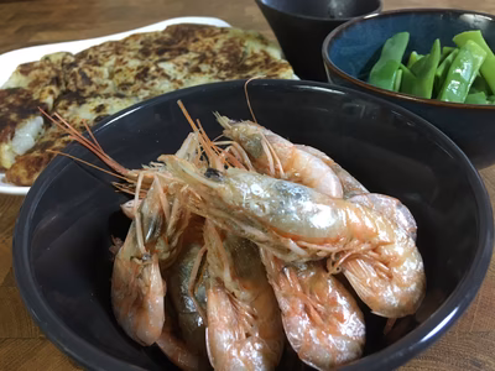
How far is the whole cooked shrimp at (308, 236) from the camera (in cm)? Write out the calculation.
Edges: (161, 156), (419, 306)
Real span ≈ 11.6 cm
Apparent span = √((419 - 161)² + (306 - 156)²) = 298 px
Focal length ≈ 410 px
Depth = focal length · real span / apparent span = 410 · 11.6 / 298 = 16.0 cm
